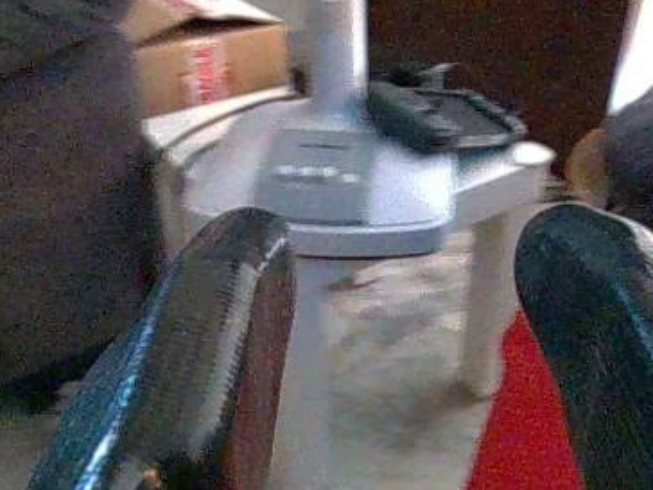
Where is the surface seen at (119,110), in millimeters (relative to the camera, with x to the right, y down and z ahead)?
(-231, -151, 806)

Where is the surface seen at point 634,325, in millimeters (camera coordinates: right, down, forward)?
(30, 8, 69)

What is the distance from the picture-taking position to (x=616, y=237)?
0.082 m

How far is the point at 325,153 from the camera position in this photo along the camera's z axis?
0.671 m

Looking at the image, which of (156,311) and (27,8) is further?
(27,8)

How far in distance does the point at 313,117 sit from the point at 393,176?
120mm

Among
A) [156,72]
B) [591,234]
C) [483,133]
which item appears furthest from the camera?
[156,72]

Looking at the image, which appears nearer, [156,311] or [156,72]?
[156,311]

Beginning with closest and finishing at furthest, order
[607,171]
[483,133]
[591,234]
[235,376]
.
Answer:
1. [235,376]
2. [591,234]
3. [607,171]
4. [483,133]

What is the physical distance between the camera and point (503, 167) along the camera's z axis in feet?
2.515

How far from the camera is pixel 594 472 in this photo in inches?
3.10

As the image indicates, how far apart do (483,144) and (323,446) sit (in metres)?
0.371

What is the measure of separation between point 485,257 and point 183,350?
0.798 metres

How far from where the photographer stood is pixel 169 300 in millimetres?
72

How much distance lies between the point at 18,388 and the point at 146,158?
355 millimetres

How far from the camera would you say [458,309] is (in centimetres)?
108.8

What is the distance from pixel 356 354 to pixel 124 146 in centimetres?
42.5

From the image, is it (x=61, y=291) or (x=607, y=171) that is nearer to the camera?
(x=607, y=171)

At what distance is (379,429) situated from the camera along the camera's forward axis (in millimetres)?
913

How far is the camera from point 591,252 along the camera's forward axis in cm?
8.2

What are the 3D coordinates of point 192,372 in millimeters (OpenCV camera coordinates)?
(-11, 11, 64)

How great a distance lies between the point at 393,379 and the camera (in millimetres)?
979
